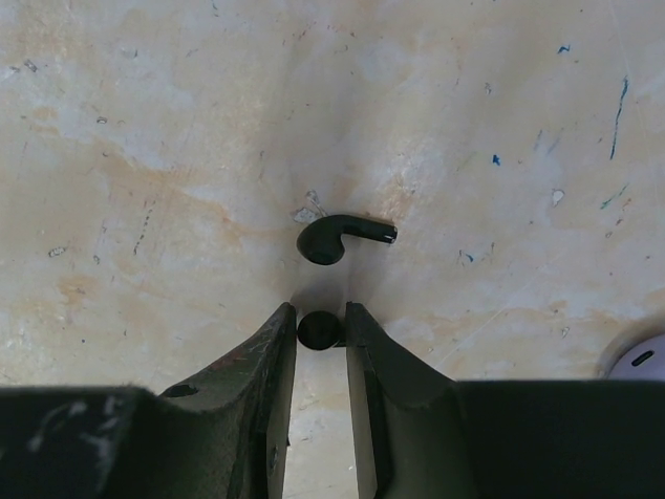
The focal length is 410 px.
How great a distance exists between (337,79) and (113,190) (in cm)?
7.9

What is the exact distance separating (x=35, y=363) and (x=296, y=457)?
0.370ft

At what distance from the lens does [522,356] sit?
16.2 cm

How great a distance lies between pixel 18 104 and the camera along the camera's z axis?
0.394ft

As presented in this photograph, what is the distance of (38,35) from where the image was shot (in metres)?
0.113

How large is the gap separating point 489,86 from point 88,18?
0.115 m

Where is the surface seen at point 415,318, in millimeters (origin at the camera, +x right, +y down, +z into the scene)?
(31, 26, 153)

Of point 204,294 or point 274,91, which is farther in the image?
point 204,294

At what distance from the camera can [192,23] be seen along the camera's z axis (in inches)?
4.46

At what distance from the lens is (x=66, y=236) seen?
0.137 metres

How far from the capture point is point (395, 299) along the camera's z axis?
0.492 ft

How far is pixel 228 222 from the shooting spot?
137 millimetres

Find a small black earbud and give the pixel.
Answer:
(318, 331)

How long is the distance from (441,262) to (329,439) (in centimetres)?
9.3

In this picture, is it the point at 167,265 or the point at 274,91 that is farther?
the point at 167,265

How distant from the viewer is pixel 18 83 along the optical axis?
4.64 inches

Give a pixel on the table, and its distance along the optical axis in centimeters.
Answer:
(156, 125), 12.4 centimeters

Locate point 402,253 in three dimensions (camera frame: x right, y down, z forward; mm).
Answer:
(24, 1, 143)

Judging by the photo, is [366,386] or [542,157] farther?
[542,157]
